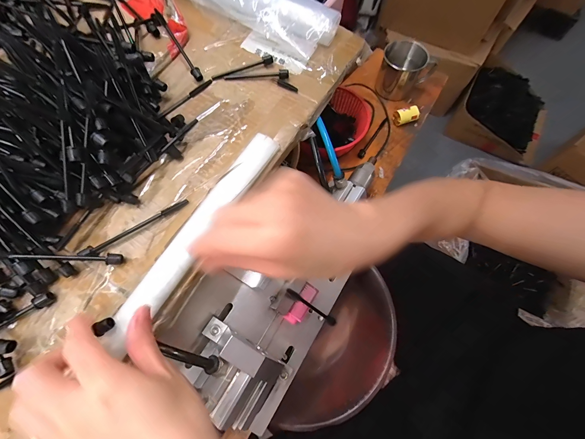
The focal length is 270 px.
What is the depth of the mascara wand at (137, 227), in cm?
24.4
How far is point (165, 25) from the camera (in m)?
0.30
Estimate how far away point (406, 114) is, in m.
0.45
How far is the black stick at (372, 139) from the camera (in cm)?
45.5
